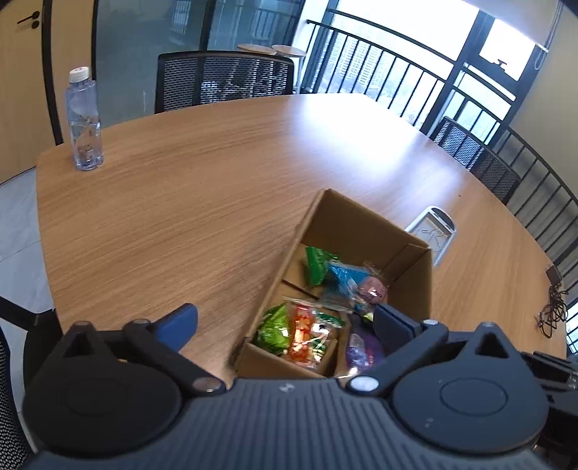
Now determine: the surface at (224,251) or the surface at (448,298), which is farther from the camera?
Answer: the surface at (448,298)
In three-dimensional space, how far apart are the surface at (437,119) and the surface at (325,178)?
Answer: around 62.1 inches
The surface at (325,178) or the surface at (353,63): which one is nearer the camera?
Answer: the surface at (325,178)
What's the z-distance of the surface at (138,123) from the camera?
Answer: around 19.0 inches
